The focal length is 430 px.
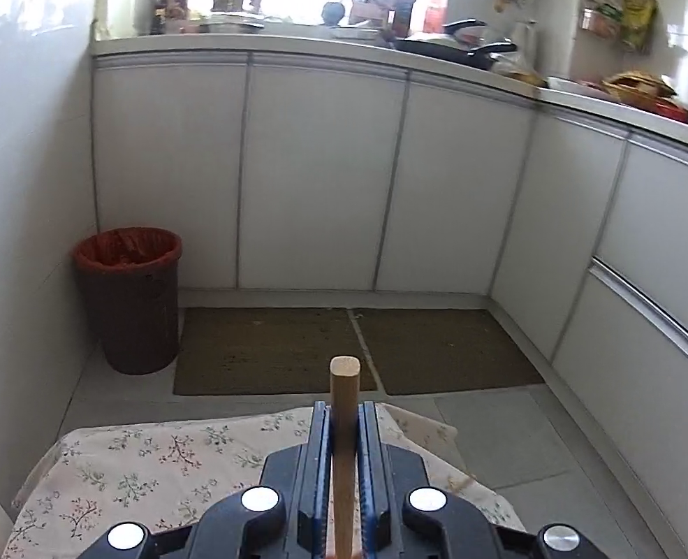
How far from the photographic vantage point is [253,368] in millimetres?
1044

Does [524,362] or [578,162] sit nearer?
[578,162]

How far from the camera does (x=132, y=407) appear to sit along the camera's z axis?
0.862 metres

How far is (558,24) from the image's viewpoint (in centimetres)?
129.7

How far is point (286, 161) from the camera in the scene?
107.1 cm

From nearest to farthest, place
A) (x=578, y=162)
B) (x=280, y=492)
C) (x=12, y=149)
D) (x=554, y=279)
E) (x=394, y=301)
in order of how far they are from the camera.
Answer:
(x=280, y=492) → (x=12, y=149) → (x=578, y=162) → (x=554, y=279) → (x=394, y=301)

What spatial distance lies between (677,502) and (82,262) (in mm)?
1343

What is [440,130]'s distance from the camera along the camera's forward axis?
1101 millimetres

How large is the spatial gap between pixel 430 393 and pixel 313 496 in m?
1.018

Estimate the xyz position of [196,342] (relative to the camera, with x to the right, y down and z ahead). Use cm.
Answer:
(-39.7, 16.6, 110.2)

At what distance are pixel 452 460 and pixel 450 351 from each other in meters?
0.415

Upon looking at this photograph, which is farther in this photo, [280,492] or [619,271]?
[619,271]

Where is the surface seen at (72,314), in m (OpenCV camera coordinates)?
(-0.648, 0.072, 0.881)

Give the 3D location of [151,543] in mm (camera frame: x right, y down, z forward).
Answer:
(-36, 48, 63)

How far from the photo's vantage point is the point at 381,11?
1311 mm

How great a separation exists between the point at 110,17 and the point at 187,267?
73.6cm

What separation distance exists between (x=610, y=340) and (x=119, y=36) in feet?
4.764

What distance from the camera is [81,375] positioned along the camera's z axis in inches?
36.19

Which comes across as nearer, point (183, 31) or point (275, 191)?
point (275, 191)

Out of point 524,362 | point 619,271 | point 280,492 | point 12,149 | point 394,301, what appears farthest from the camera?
point 394,301

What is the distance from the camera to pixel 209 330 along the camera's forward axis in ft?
3.793

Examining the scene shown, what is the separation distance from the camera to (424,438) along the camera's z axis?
0.636 meters

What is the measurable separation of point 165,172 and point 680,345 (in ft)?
4.063
